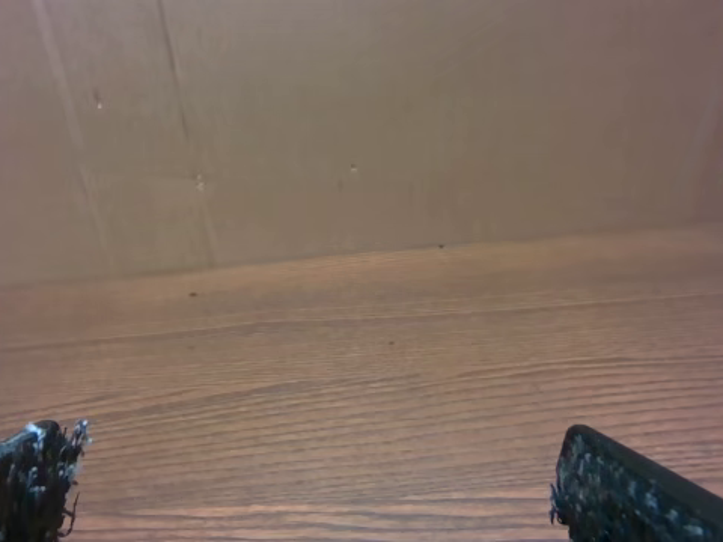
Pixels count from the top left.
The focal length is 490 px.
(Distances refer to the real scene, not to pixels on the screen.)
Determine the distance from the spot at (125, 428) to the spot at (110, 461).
About 3.5cm, straight-line.
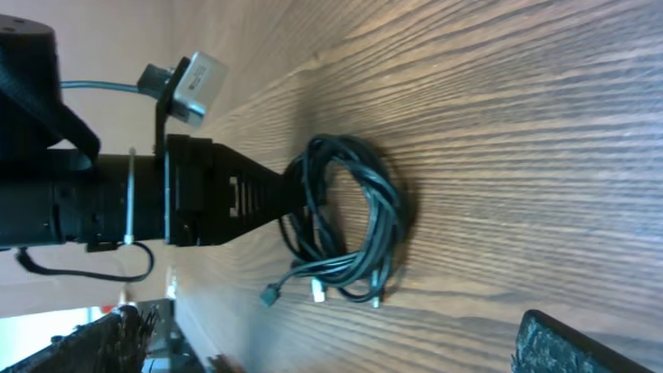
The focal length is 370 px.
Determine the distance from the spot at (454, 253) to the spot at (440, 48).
About 11.1cm, straight-line.
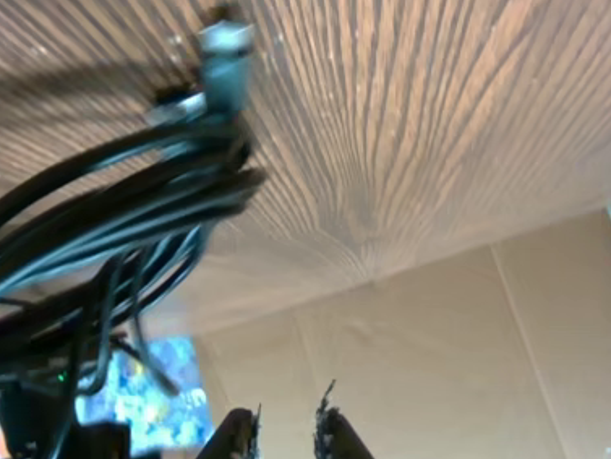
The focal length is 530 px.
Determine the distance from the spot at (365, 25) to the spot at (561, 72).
About 11.2cm, straight-line.
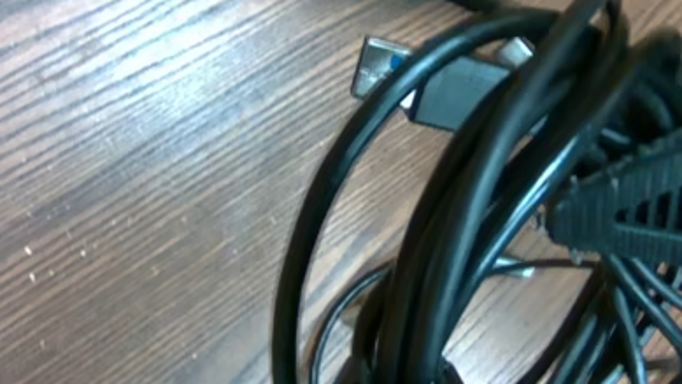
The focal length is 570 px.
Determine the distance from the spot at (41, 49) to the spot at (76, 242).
About 7.9cm, straight-line.
